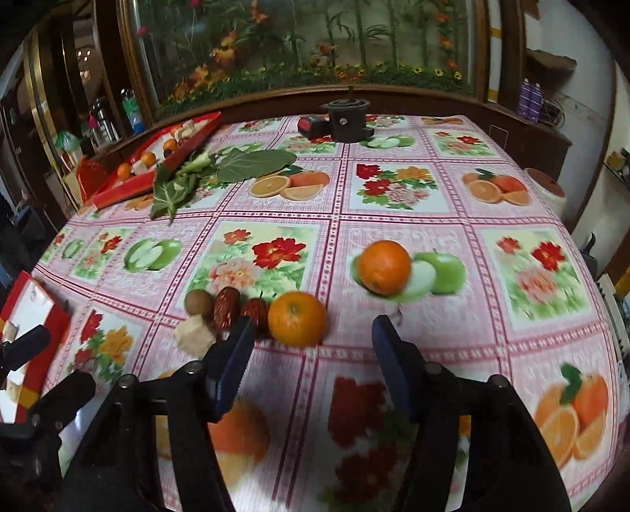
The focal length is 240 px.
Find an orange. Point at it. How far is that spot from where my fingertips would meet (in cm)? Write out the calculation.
Where the fingertips would meet: at (314, 326), depth ≈ 12.9 cm
Orange: at (298, 318), depth ≈ 12.4 cm
Ahead = object depth - fingertip depth = 12.4 - 12.9 = -0.5 cm
Right of the fingertips ≈ -0.8 cm
Down from the fingertips ≈ -0.6 cm
Total distance = √(ahead² + right² + down²) = √((-0.5)² + (-0.8)² + (-0.6)²) = 1.1 cm
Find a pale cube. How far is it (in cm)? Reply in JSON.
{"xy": [195, 335], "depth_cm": 12.6}
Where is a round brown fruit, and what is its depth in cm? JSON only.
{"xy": [199, 302], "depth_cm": 14.2}
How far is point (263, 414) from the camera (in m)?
0.112
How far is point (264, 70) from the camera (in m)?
0.901
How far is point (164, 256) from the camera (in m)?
0.204
